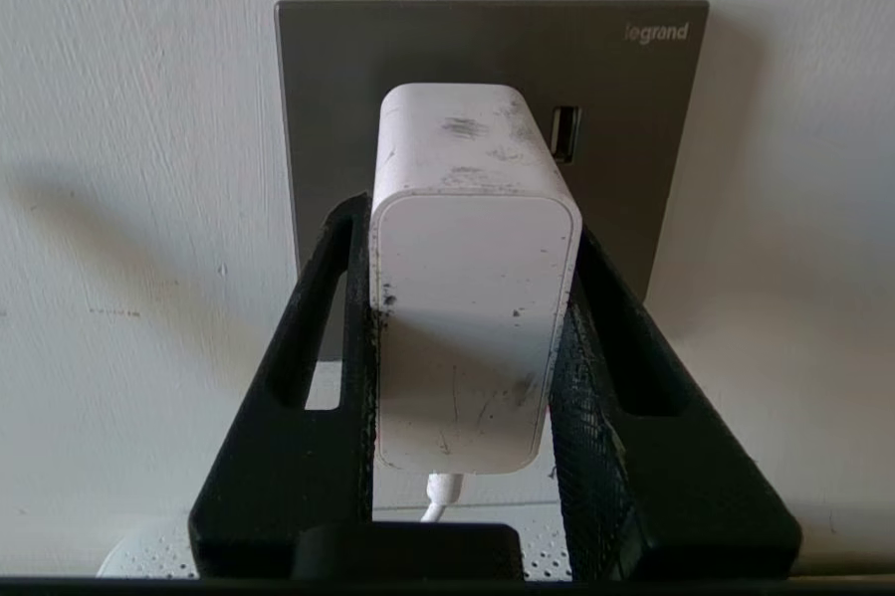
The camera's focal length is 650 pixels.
Operator: To place the dark grey wall socket at the adapter, which direction across the image would it travel, left or right?
Robot: left
Operator: Does the dark grey wall socket need to move down or up in the image so that it reaches the adapter?
Robot: down
Operator: Hey, quick question: would the adapter be narrow enough for the gripper if the fingers open to 50 millimeters?
Robot: Yes
